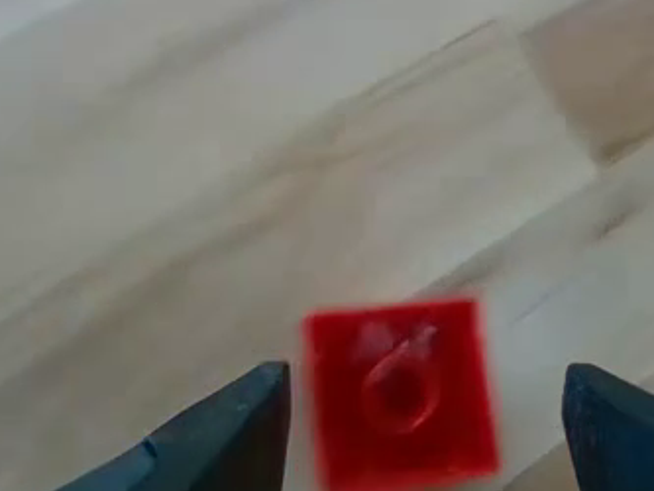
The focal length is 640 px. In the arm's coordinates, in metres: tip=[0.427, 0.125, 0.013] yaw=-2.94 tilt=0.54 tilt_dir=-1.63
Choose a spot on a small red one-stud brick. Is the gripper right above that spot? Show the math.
Small red one-stud brick: pixel (401, 403)
Where the gripper would land: (431, 396)
Offset right in the image ≈ -0.005 m
Offset up in the image ≈ -0.001 m
Image right, in the arm's axes = (cos(yaw), sin(yaw)) = (cos(-2.94), sin(-2.94)) = (-0.980, -0.200)
Image up, in the arm's axes = (-sin(yaw), cos(yaw)) = (0.200, -0.980)
Move = offset right × image right + offset up × image up = -0.005 × (-0.980, -0.200) + (-0.001) × (0.200, -0.980) = (0.005, 0.002) m
New position = tip + move = (0.427, 0.125) + (0.005, 0.002) = (0.432, 0.127) m
Distance to move = √(0.005² + 0.002²) = 0.005 m
Lined up (within 0.02 m)? 0.005 < 0.02, so yes
